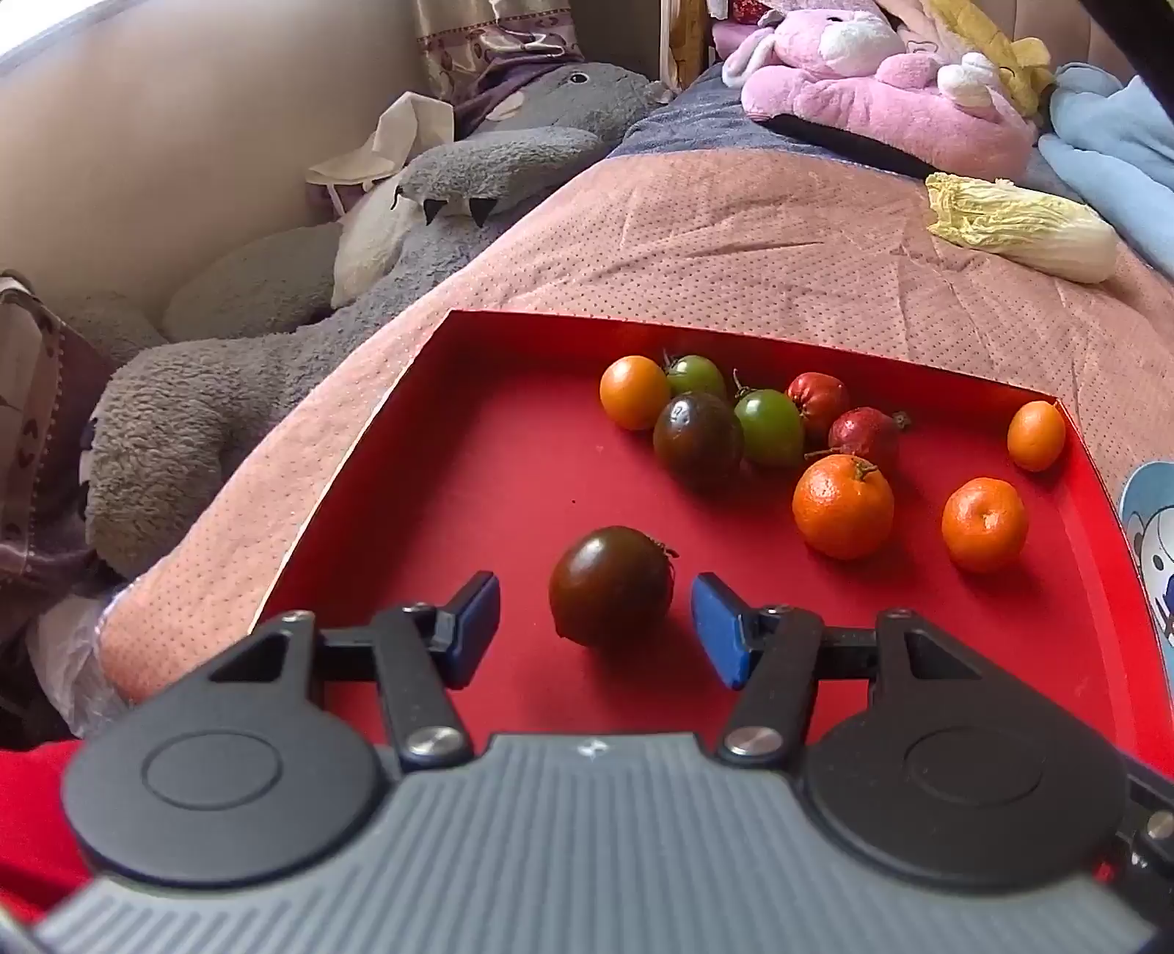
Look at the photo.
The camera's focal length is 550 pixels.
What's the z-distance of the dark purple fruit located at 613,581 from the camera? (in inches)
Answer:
6.0
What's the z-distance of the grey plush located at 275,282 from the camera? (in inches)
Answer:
30.4
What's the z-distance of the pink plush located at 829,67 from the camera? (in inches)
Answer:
18.9
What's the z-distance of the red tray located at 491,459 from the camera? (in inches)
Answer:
9.1
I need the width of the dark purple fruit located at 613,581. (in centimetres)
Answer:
3.8
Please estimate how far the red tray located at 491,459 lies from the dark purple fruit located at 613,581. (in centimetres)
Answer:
9.9
